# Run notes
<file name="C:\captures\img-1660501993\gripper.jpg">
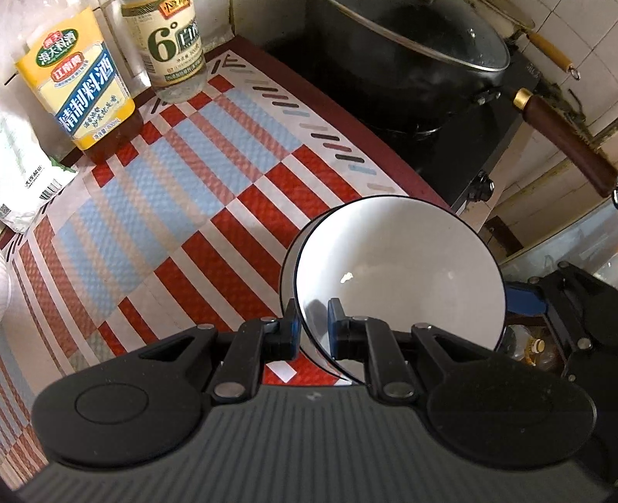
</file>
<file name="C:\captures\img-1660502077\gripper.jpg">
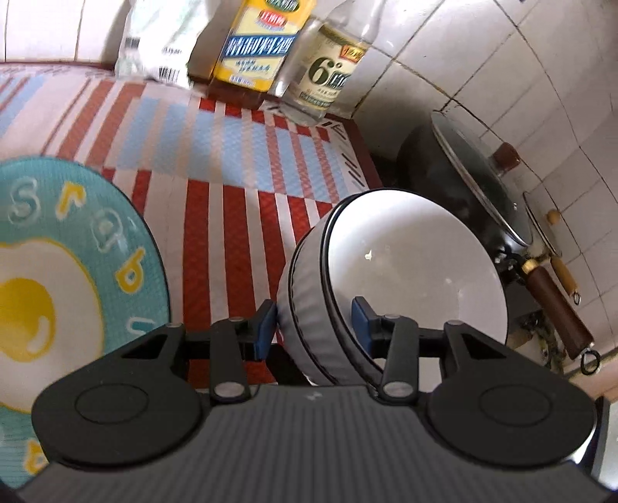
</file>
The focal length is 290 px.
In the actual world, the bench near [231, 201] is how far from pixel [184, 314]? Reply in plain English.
I get 109mm.
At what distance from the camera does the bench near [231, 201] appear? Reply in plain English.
The depth is 244mm.
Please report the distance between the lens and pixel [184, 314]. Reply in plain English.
It's roughly 173mm from the lens.
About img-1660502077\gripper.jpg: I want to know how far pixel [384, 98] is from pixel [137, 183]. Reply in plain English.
The distance is about 393mm.
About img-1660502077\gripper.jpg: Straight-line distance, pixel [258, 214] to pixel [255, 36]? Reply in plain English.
About 195mm apart.
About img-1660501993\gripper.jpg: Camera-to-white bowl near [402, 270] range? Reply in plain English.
176mm.
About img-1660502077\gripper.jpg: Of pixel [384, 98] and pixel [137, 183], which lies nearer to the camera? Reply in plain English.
Pixel [137, 183] is nearer the lens.
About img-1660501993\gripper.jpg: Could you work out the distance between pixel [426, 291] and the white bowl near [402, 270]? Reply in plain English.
I'd say 20mm.
